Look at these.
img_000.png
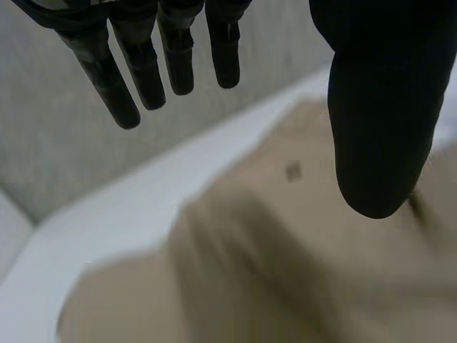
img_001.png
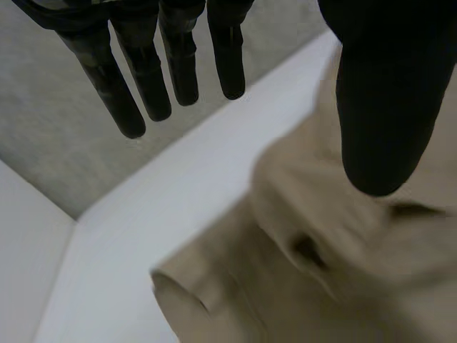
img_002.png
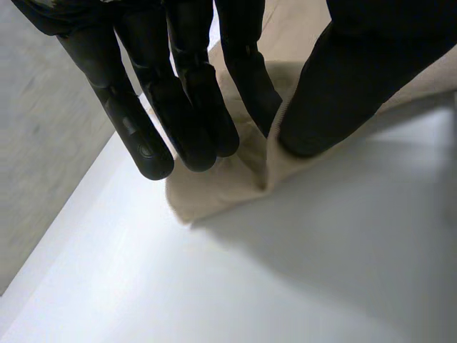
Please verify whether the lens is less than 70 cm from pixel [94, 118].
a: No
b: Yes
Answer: b: Yes
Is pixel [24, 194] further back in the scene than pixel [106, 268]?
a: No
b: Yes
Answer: b: Yes
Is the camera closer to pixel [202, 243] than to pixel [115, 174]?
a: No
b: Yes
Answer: b: Yes
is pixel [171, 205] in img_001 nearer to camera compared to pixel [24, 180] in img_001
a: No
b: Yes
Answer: b: Yes
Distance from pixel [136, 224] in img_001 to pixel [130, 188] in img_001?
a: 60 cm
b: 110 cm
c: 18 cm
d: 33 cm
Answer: c: 18 cm
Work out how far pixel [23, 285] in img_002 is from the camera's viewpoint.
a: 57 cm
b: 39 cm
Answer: b: 39 cm
